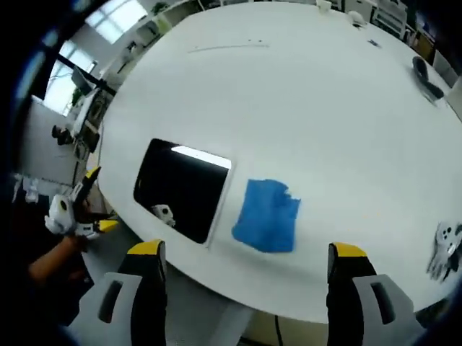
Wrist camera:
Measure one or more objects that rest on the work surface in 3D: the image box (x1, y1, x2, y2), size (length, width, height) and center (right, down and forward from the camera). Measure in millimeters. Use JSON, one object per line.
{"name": "blue cloth", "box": [232, 179, 300, 252], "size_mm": [101, 91, 26], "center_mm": [55, 63, 209]}

